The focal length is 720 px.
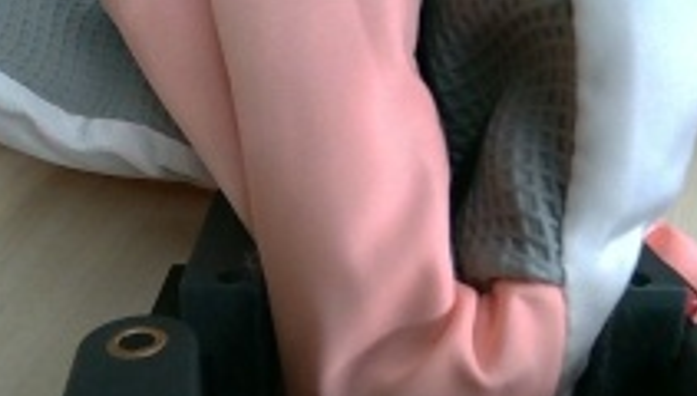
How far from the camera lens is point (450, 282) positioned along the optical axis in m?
0.07

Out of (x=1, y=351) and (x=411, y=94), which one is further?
(x=1, y=351)

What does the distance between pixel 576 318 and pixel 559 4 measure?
3.1 cm

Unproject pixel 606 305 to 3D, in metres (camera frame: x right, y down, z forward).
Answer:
(0.026, 0.011, 0.073)

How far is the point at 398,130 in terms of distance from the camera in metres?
0.07

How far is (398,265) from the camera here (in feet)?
0.23

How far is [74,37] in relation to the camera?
0.283 ft

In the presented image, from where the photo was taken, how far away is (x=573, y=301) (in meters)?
0.07

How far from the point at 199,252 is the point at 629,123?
0.05 meters

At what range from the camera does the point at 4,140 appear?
89 mm

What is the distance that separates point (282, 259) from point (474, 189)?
0.02 meters

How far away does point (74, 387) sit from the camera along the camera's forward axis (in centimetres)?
6.3

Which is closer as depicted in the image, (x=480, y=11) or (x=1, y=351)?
(x=480, y=11)

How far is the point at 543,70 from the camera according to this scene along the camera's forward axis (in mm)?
66

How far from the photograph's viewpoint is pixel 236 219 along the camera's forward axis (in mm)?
86

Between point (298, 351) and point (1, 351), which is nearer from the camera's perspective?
point (298, 351)

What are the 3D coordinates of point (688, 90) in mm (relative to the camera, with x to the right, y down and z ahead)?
(31, -10, 65)

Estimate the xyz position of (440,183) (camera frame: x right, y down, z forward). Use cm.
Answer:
(0.9, -0.1, 7.0)
